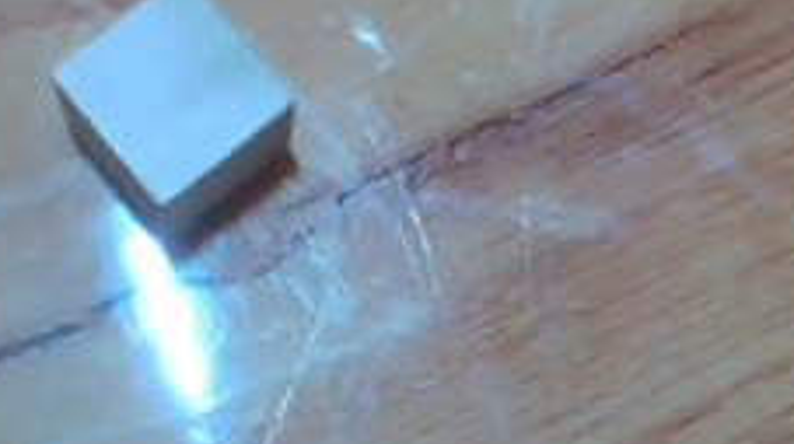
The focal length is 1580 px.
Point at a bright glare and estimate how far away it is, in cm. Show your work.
Position in the image: (173, 323)
Opposite edges: (123, 224), (212, 402)
Span in pixels = sqrt((212 - 123)^2 + (402 - 224)^2) = 199 px
Physical span ≈ 3.7 cm
Depth = focal length * physical span / span in pixels = 1580 * 3.7 / 199 = 29.4 cm
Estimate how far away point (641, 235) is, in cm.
29.5
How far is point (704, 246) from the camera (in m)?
0.295
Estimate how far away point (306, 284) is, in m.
0.293
